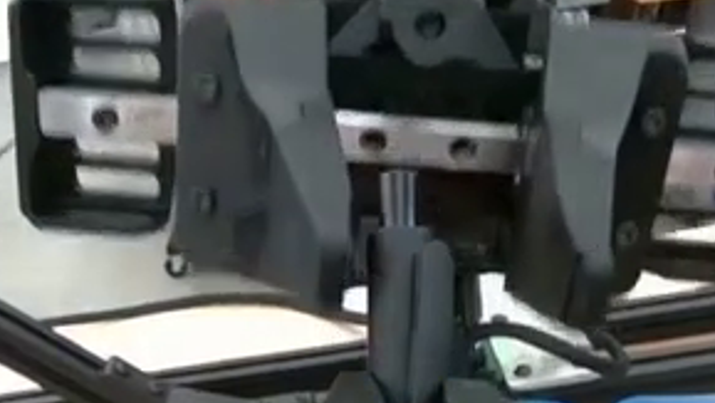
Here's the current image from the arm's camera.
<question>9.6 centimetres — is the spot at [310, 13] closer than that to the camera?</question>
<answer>no</answer>
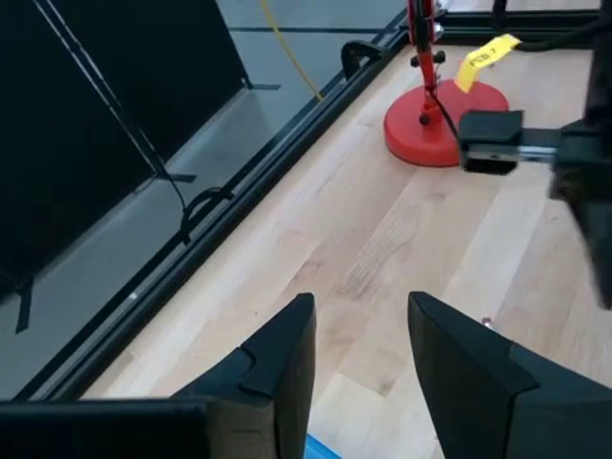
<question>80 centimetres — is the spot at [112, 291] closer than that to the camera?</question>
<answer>no</answer>
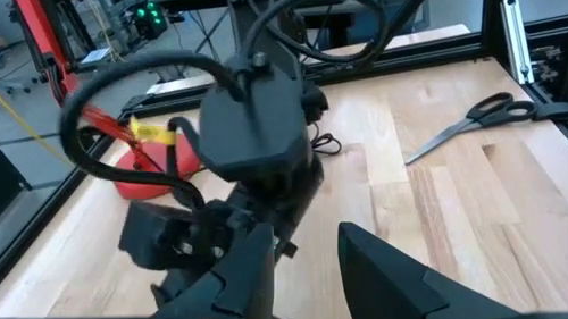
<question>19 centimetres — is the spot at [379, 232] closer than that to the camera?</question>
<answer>no</answer>
